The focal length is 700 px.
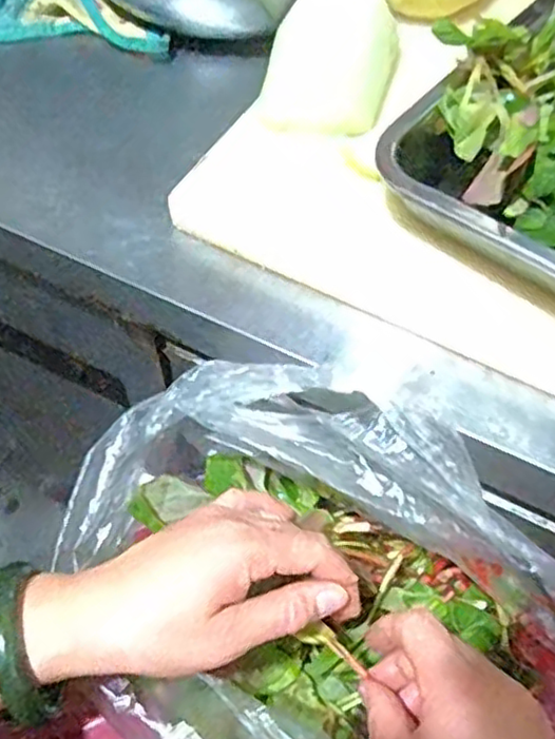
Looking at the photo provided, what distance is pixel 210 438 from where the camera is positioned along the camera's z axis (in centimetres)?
42.7

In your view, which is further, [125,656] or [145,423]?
[145,423]

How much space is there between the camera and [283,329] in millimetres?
404

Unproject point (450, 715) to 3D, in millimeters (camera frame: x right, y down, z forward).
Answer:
(72, 145, 285)

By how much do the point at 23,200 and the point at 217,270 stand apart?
138mm

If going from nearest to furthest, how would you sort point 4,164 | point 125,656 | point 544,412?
1. point 125,656
2. point 544,412
3. point 4,164

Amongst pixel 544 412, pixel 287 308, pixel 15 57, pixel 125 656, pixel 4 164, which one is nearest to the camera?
pixel 125 656

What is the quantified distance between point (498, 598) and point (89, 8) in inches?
20.08

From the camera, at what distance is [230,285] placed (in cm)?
42.5

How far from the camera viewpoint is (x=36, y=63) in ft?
1.767

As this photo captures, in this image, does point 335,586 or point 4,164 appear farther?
point 4,164

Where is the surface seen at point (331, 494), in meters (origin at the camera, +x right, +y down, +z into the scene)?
(0.034, 0.080, 0.440)

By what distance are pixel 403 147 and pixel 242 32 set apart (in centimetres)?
20.0

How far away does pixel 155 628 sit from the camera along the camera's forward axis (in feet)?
0.994

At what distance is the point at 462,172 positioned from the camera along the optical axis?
410 millimetres

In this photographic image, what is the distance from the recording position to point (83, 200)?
46.2 centimetres

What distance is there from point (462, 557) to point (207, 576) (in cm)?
16.5

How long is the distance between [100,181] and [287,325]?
17.1 centimetres

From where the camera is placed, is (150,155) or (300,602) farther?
(150,155)

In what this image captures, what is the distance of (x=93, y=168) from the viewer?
0.480 m

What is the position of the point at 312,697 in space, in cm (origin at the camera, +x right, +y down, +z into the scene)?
(2.2, 20.5, 42.4)

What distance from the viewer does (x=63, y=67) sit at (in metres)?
0.536

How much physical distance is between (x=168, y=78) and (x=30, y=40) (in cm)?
11.8
